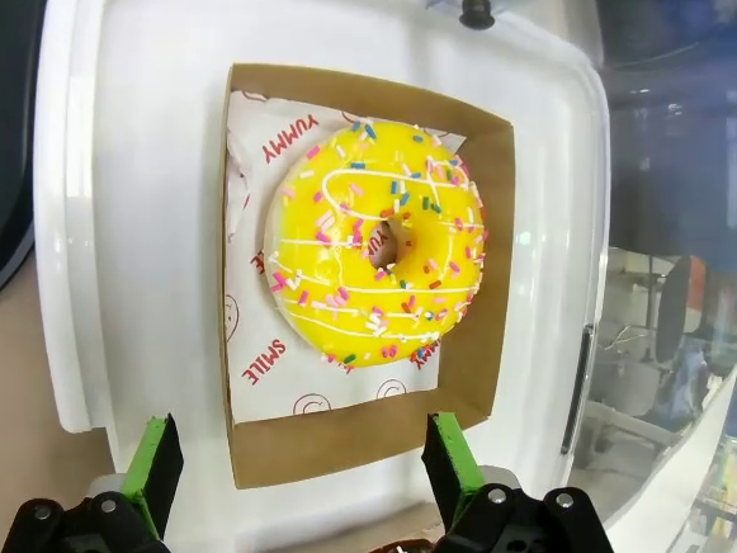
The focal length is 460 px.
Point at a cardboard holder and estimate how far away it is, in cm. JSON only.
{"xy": [284, 449], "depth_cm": 17.0}
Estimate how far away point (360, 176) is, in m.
0.15
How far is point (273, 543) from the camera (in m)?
0.20
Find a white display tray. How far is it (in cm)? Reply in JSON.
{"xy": [141, 46], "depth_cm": 13.5}
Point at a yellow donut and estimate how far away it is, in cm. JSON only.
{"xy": [379, 170], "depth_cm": 15.2}
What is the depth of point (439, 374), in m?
0.22
